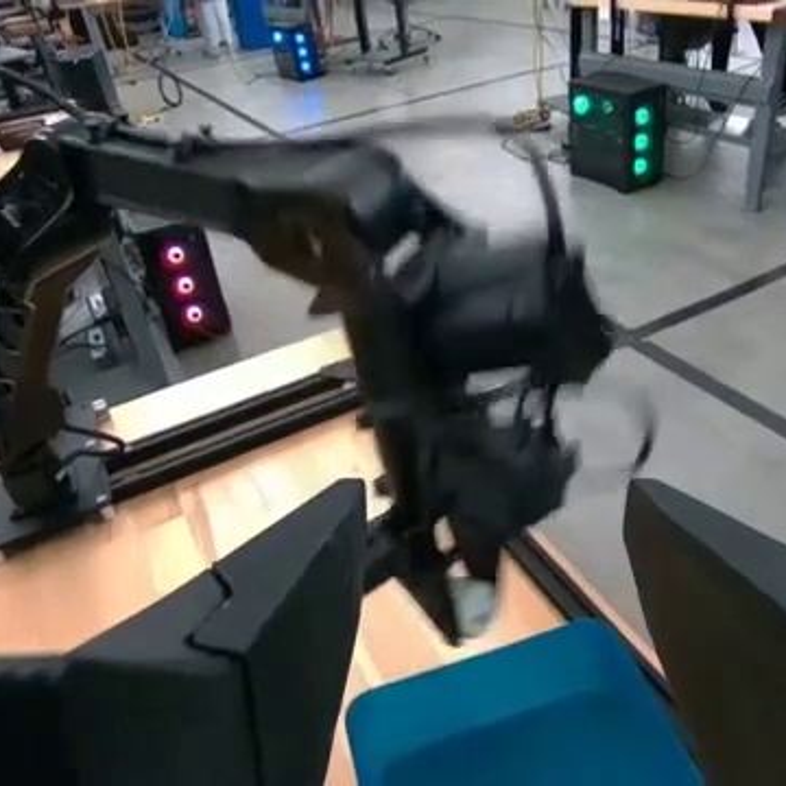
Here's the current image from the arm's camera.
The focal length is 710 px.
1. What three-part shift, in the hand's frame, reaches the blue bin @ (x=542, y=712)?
Expressed in the hand's own frame, the displacement to the blue bin @ (x=542, y=712) is 61 mm to the right, 336 mm down and 292 mm forward.
